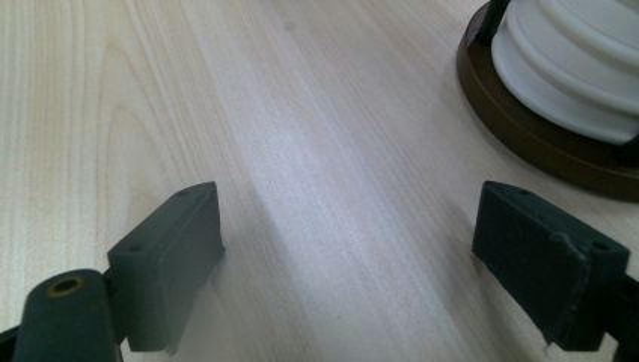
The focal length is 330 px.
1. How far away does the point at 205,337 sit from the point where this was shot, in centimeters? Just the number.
9.0
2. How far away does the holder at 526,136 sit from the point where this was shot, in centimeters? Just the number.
11.0
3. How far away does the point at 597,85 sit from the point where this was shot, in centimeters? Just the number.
9.4
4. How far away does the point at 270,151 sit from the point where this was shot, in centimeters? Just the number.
12.0
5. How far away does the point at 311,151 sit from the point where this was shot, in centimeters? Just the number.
12.0
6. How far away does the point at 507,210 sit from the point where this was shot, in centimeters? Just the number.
7.4
